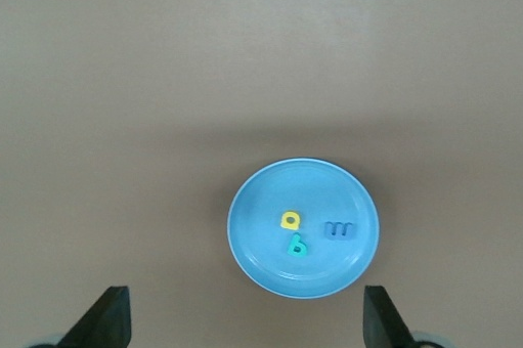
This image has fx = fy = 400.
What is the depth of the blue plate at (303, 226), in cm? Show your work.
True span ≈ 19.7 cm
Edges: (228, 228), (379, 228)
Span in pixels = 379 − 228 = 151 px
Depth = focal length × true span / span in pixels = 400 × 19.7 / 151 = 52.2 cm
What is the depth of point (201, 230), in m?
0.554
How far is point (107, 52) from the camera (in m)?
0.511
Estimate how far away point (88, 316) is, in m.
0.125
